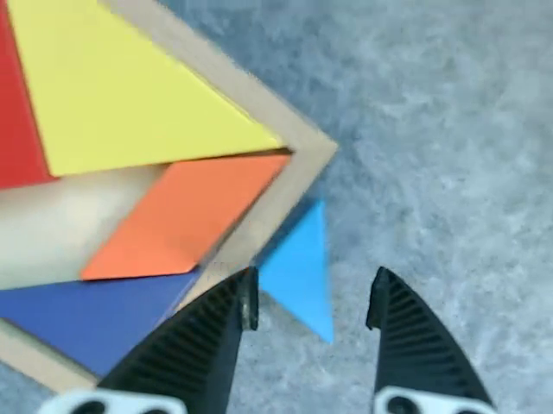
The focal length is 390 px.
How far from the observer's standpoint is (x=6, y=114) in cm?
10.8

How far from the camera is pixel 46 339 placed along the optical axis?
12.5 centimetres

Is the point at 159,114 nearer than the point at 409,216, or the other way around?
the point at 159,114

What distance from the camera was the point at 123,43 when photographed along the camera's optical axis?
108 mm

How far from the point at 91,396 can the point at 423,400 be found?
0.063 meters

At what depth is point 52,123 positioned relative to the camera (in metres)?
0.110

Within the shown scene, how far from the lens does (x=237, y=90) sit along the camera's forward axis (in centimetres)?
11.5

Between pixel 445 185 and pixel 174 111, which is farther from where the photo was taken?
pixel 445 185

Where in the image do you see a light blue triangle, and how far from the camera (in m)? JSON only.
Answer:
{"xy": [303, 266], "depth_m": 0.129}

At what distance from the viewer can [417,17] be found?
4.87 inches

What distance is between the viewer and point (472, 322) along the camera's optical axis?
14.4cm

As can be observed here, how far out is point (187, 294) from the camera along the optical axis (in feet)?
0.414

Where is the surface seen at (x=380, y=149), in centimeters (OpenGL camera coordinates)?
(3.1, 1.9, -13.0)

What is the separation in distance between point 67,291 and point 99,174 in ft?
0.126

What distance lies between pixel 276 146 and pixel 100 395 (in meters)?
0.077

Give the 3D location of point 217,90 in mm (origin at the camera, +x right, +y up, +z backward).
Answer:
(-20, 34, -114)

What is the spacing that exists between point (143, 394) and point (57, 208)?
7.3 cm

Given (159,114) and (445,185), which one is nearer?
(159,114)
